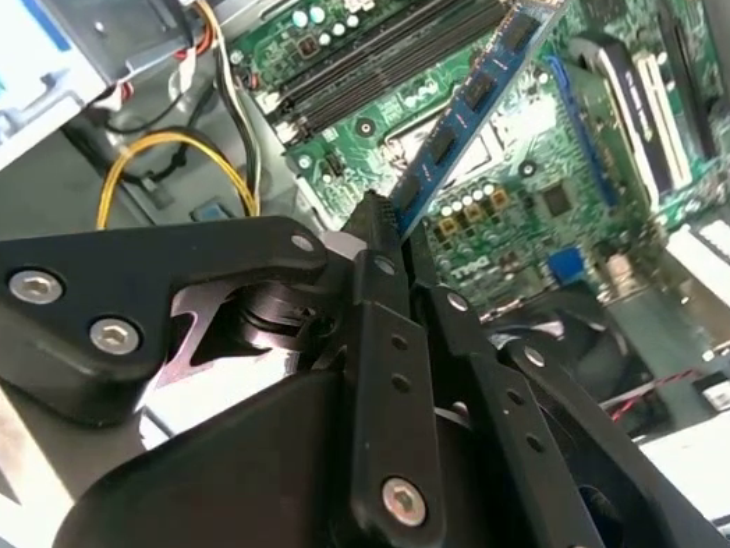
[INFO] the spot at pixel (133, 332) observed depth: 75 mm.
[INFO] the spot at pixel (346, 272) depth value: 124 mm.
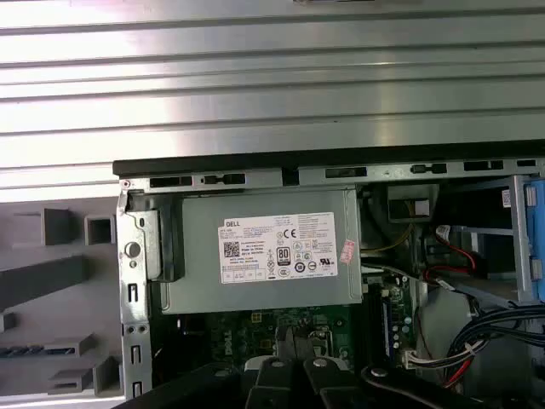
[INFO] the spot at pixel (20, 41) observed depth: 383 mm.
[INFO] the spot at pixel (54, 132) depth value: 380 mm.
